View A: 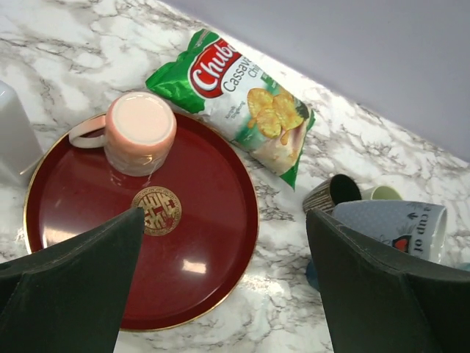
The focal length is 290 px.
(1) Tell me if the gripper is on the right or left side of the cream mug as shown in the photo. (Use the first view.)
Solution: right
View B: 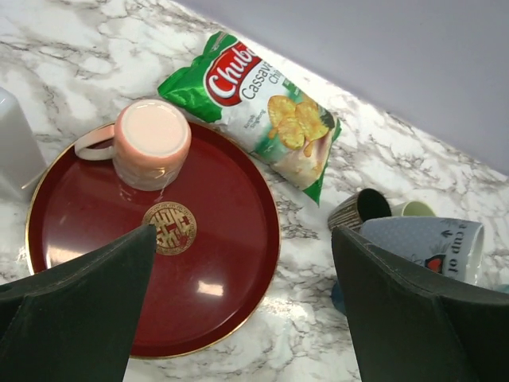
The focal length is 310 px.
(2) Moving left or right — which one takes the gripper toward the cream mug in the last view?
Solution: left
